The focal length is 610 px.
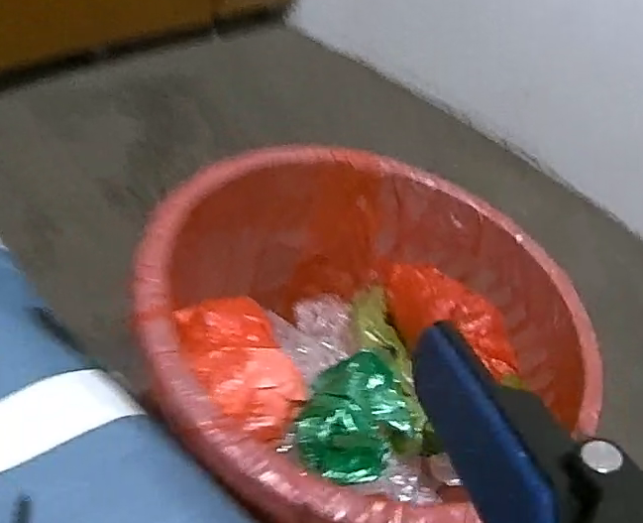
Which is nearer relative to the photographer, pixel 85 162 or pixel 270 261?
pixel 270 261

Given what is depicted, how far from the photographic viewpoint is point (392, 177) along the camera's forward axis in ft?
1.47

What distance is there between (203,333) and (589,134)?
144.7 centimetres

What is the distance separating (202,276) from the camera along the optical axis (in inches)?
15.08

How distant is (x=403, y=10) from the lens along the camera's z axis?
5.397 ft

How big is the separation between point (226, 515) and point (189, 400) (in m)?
0.06

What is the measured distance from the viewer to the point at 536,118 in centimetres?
156.7

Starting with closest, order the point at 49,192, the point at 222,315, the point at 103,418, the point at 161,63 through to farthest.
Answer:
1. the point at 103,418
2. the point at 222,315
3. the point at 49,192
4. the point at 161,63

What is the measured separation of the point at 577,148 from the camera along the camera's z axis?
1.53 metres

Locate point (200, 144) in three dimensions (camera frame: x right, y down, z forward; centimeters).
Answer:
(-25.7, -25.0, 127.1)

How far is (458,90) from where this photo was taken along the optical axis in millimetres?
1667

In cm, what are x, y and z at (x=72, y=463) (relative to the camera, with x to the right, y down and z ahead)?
(-9.1, 8.2, 21.4)

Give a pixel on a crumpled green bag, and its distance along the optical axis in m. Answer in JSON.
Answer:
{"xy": [343, 424], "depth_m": 0.317}

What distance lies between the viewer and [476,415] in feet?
0.30

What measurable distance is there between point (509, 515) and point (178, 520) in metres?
0.17

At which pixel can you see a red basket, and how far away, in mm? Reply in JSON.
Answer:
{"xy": [558, 311], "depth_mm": 398}

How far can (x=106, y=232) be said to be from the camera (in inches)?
39.73

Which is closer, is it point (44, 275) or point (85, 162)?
point (44, 275)

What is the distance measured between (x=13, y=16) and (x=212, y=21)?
749 mm
